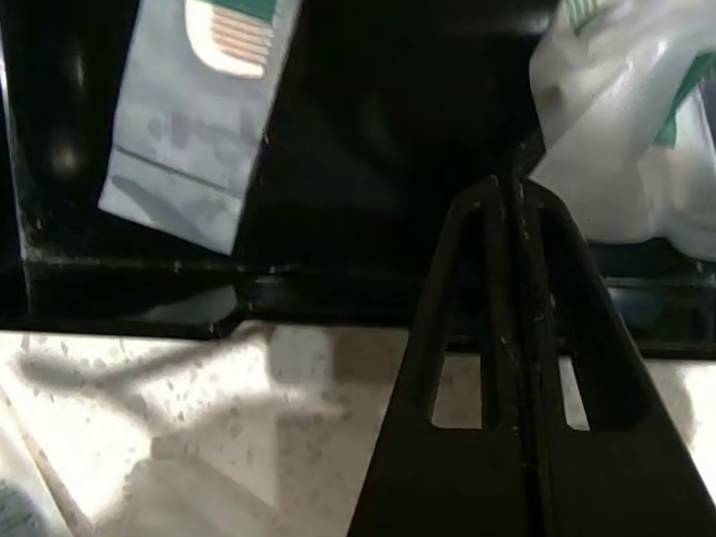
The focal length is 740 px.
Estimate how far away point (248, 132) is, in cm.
19.4
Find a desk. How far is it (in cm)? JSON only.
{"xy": [195, 410], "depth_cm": 22.3}
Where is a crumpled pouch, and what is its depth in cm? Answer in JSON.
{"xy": [638, 119], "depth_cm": 16.1}
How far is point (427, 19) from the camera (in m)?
0.186
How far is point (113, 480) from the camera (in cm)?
23.0
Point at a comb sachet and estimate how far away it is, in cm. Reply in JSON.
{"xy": [224, 40], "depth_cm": 18.8}
